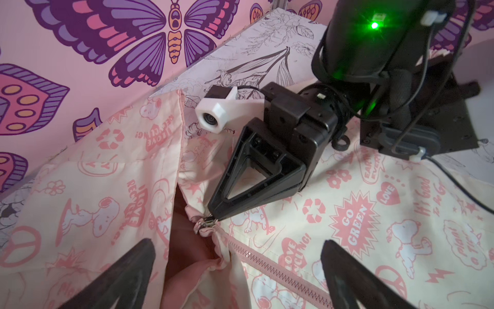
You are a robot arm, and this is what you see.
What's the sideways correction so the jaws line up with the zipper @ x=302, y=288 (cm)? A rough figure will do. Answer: 6 to the right
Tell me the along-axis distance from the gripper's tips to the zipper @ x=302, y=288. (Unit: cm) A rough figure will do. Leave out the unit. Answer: 4
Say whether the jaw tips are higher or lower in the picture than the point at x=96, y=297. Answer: higher
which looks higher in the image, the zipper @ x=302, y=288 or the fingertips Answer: the fingertips
